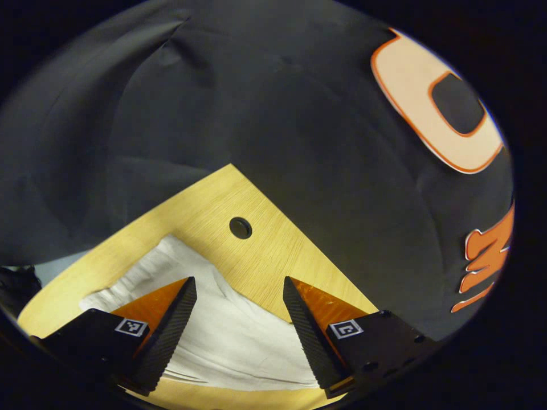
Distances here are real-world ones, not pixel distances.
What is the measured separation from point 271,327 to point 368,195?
14.64 inches

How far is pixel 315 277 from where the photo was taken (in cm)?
48.6

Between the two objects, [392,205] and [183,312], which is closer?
[183,312]

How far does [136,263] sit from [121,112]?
0.353m

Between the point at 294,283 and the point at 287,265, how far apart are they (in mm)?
334

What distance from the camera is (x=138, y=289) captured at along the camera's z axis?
0.681 feet

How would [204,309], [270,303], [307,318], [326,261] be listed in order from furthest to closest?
[326,261]
[270,303]
[204,309]
[307,318]

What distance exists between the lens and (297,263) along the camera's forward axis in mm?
474

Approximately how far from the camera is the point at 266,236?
46.3cm

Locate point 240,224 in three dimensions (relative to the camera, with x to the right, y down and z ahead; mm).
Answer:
(-79, 55, 436)

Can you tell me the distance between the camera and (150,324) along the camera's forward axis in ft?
0.191

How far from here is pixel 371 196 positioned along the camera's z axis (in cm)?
34.4

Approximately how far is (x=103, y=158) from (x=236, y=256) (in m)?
0.430

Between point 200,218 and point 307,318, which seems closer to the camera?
point 307,318

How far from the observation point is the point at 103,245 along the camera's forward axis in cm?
21.1

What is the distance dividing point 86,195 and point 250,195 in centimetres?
50.0

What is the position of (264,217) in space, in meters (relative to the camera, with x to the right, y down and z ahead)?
(-0.024, 0.040, 0.498)

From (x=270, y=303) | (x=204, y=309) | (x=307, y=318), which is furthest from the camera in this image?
(x=270, y=303)

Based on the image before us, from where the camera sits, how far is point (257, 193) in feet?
1.742

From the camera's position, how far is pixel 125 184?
1.286 ft

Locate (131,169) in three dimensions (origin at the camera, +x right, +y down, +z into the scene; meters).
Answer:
(-0.375, -0.112, 0.371)

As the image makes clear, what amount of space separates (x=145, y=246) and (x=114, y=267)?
0.256ft

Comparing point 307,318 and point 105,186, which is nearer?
point 307,318
